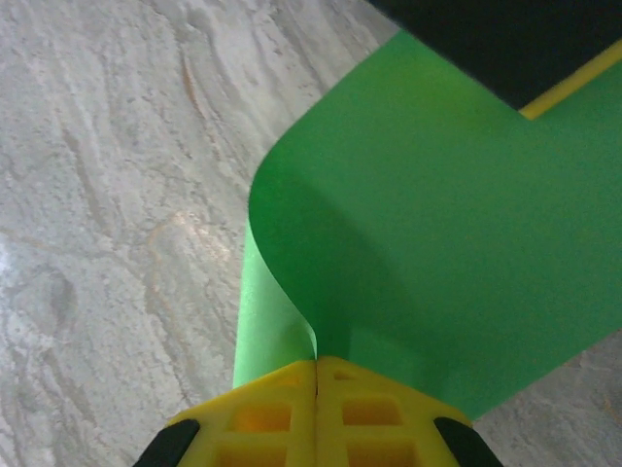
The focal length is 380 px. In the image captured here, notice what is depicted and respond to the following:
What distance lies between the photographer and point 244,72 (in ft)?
0.41

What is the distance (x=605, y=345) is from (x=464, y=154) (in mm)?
68

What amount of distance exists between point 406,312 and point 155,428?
0.12 m

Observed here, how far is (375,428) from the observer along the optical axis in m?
0.06

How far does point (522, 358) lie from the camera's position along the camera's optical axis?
0.294 feet

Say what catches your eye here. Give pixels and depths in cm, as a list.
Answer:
- paper (418, 214): 8.8 cm

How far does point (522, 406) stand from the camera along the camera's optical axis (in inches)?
4.27

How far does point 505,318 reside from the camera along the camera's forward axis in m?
0.09

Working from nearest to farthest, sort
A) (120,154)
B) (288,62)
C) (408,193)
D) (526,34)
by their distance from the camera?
(526,34) → (408,193) → (288,62) → (120,154)

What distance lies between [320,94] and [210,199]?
0.05 metres

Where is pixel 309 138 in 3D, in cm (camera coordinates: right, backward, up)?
(-0.1, -9.6, 2.4)

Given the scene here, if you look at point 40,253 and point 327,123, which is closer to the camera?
point 327,123

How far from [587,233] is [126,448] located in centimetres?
17.4

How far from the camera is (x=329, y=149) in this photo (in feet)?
0.31

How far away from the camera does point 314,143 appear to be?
0.10 m

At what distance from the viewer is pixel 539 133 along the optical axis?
0.266 feet

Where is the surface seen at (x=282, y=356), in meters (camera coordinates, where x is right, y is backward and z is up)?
(-0.008, -0.096, -0.031)

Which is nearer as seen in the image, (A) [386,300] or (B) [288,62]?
(A) [386,300]
